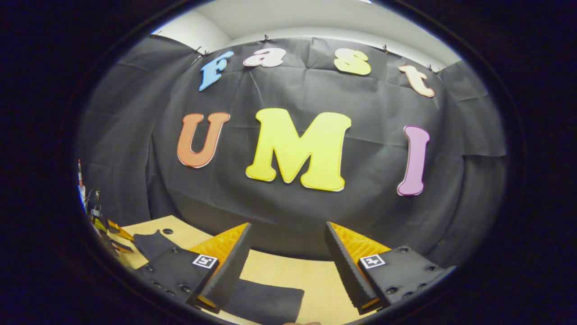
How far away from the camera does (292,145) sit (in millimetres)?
462

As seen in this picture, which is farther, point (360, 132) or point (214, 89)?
point (214, 89)

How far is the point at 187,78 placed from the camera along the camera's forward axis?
46.7cm

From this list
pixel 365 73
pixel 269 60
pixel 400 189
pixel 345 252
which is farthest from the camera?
pixel 269 60

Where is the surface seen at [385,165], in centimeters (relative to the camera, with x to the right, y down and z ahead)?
(31.9, -0.2, 40.0)

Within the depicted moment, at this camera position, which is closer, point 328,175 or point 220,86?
point 328,175

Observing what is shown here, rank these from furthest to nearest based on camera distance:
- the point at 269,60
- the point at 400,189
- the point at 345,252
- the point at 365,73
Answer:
the point at 269,60, the point at 365,73, the point at 400,189, the point at 345,252

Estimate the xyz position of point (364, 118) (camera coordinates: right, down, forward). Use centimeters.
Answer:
(26.5, -19.0, 42.8)

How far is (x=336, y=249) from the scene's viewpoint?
0.095 m

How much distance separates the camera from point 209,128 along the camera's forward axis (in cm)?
51.2

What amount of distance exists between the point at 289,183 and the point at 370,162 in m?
0.277

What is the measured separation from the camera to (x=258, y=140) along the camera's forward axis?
48.4 cm

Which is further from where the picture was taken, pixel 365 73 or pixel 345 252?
pixel 365 73

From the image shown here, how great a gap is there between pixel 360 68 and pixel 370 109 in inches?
10.32

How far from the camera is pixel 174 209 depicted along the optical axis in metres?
0.528

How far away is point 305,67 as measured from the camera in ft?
1.578

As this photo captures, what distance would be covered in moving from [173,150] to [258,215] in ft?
1.630

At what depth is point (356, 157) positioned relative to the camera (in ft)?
1.392

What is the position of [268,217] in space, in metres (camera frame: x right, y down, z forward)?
(-0.072, 0.203, 0.471)

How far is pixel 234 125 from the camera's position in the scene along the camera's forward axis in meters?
0.507

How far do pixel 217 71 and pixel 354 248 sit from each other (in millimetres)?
849

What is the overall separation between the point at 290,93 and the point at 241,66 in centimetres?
34.6

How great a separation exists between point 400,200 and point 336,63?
26.98 inches
